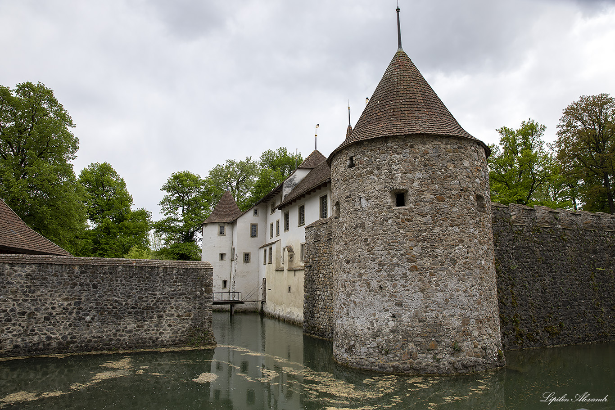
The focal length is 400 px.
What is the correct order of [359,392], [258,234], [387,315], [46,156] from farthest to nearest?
[258,234]
[46,156]
[387,315]
[359,392]

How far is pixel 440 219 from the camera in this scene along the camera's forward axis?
9258mm

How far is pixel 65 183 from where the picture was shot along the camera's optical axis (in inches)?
805

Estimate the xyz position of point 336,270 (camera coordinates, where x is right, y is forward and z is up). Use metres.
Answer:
(0.78, 10.70, -1.75)

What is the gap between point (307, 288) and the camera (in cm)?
1592

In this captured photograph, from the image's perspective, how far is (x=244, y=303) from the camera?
27.7 m

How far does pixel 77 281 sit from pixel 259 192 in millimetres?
24156

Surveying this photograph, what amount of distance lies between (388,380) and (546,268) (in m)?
8.10

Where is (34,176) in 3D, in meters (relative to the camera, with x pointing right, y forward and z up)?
(-13.06, 19.09, 1.36)

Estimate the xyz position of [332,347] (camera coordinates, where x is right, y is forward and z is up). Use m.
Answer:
(0.75, 11.76, -4.21)

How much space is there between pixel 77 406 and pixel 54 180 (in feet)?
51.4

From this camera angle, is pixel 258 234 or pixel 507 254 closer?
pixel 507 254

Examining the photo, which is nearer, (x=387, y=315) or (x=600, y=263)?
(x=387, y=315)

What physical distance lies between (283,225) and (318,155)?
5.85 meters

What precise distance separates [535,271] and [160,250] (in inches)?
1079

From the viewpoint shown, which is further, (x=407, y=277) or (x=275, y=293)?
(x=275, y=293)

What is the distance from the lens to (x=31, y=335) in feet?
35.1

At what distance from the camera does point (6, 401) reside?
7062 mm

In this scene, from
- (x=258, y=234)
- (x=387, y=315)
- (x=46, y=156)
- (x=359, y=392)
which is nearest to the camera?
(x=359, y=392)

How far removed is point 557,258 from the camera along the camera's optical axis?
13508 millimetres

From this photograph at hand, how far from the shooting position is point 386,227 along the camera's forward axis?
30.9 ft

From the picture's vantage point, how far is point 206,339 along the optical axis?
41.8ft

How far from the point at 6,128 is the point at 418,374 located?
2147 centimetres
